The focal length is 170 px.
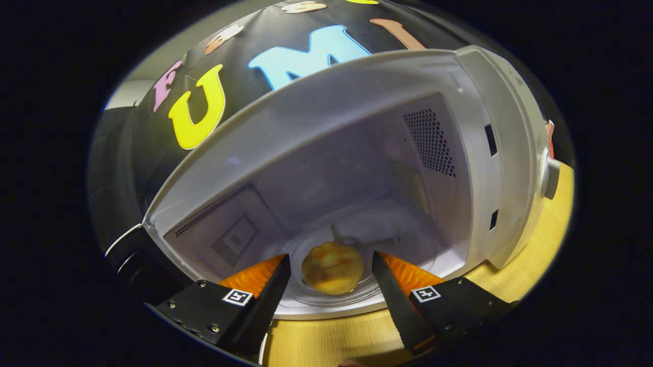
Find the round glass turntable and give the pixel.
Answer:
(397,239)

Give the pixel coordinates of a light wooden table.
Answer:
[541,254]

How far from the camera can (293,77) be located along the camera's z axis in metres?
0.335

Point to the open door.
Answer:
(130,254)

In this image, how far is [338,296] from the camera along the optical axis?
142 millimetres

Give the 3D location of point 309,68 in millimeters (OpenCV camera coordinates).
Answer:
(-56, -369, 323)

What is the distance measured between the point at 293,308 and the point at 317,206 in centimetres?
20.6

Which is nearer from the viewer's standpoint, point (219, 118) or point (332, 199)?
point (332, 199)

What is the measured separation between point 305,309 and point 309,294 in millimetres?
23

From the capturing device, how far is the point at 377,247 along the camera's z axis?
0.189m

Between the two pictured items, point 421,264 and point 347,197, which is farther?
point 347,197

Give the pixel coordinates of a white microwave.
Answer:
[504,153]

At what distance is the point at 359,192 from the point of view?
0.296 meters

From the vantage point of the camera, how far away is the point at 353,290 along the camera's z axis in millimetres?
141

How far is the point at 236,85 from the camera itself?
34.0 centimetres

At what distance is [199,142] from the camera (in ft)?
1.297

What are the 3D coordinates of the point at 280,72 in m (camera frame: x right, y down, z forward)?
(-0.137, -0.366, 0.328)

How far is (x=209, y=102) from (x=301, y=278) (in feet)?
1.967

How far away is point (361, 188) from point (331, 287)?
0.670 ft

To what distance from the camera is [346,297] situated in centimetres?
13.8

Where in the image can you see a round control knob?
(551, 176)
